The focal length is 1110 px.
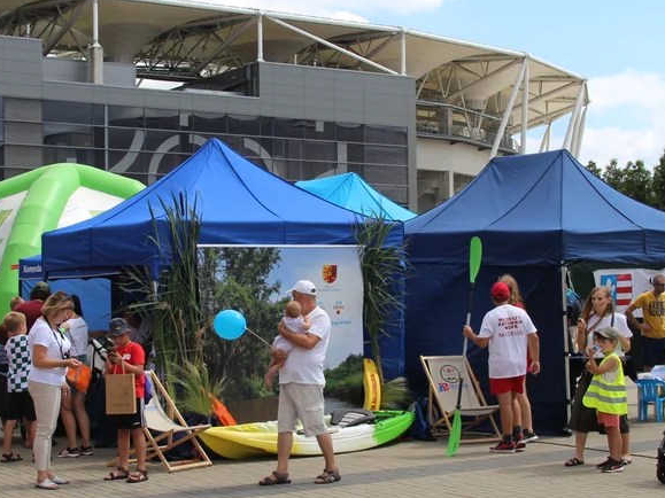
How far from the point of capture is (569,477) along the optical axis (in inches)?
372

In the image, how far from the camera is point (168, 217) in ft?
37.5

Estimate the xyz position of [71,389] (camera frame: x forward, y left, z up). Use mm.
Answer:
(11375, 2701, -1457)

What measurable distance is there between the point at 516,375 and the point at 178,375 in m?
3.41

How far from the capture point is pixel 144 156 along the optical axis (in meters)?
56.3

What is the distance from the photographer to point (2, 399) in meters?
11.6

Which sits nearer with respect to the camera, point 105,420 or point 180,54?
point 105,420

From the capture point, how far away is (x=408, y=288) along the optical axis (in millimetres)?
13791

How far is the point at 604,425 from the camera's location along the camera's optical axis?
9.70 meters

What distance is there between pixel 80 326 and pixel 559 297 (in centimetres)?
542

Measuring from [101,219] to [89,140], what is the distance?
43.4 metres

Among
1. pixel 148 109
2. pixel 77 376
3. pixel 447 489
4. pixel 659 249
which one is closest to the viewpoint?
pixel 447 489

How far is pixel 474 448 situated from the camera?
1161 cm

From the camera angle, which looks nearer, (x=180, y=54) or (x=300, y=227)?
(x=300, y=227)

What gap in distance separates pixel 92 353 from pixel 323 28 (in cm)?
5302

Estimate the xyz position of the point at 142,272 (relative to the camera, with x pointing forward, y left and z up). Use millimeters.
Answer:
(11749, 2020, -251)

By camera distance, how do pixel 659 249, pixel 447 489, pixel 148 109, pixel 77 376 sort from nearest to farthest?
1. pixel 447 489
2. pixel 77 376
3. pixel 659 249
4. pixel 148 109

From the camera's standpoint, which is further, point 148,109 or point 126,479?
point 148,109

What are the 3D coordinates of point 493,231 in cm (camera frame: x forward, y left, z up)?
(1306, -188, 21)

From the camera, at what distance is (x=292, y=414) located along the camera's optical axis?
9.33m

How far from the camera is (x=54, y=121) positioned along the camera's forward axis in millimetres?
53690

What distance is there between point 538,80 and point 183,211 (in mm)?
69561

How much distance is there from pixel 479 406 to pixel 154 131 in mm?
46265
